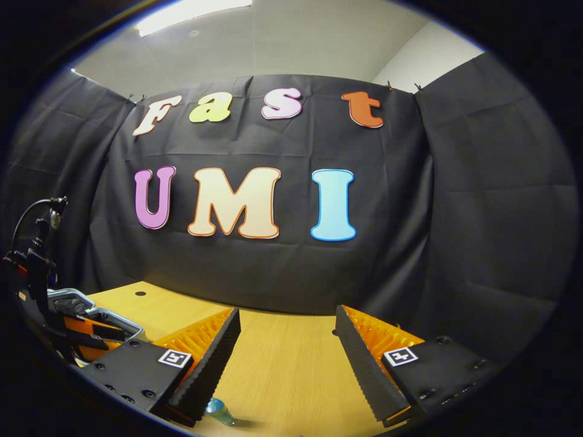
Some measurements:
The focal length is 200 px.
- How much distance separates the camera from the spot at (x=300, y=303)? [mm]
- 726 millimeters
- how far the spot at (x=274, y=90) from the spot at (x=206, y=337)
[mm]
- 1123 millimeters
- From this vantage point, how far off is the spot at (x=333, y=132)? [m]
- 0.779 meters
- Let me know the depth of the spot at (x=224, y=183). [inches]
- 29.5 inches
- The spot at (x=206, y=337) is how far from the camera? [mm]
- 95 millimeters
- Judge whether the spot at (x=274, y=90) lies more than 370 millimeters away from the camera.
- yes
